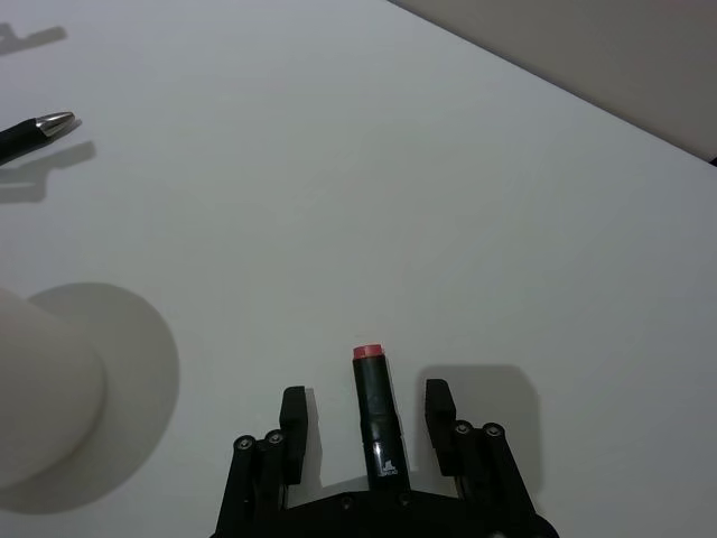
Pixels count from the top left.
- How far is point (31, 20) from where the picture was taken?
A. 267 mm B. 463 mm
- A. 267 mm
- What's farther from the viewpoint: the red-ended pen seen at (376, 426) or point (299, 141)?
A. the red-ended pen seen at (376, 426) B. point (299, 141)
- B. point (299, 141)
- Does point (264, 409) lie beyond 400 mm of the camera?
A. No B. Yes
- A. No
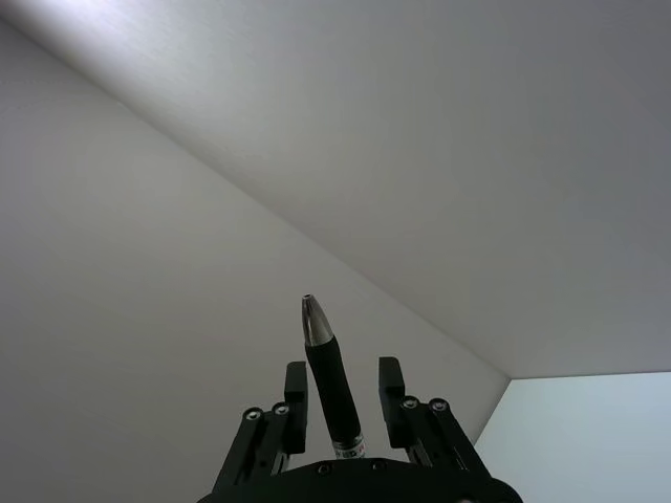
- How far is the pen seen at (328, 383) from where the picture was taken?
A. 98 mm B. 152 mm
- B. 152 mm
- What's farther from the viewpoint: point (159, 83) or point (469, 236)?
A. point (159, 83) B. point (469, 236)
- A. point (159, 83)
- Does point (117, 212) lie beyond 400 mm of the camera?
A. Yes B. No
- A. Yes
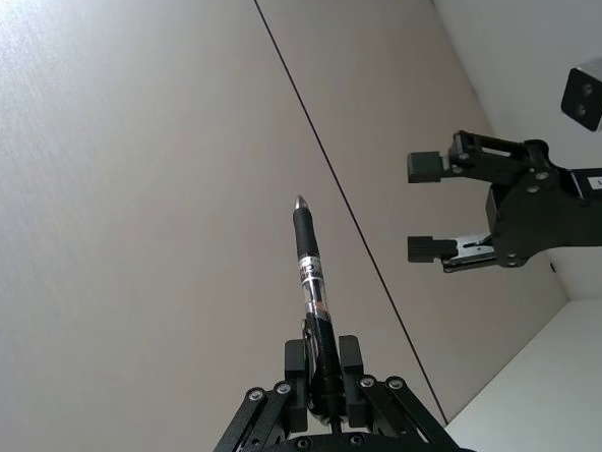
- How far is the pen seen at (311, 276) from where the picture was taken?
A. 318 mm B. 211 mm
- B. 211 mm
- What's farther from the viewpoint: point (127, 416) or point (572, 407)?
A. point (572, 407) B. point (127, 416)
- A. point (572, 407)
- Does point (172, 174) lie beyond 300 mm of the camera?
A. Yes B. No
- A. Yes
